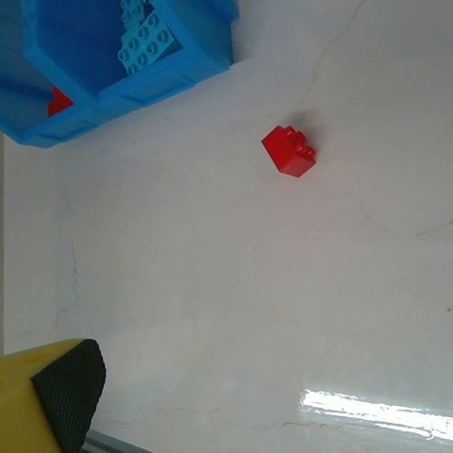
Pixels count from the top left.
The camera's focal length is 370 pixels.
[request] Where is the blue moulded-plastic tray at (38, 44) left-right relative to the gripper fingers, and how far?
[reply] left 21.5 cm
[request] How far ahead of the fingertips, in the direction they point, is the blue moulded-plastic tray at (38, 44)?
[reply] 28.8 cm
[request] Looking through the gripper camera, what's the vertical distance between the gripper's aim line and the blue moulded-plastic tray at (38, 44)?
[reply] up 7.0 cm
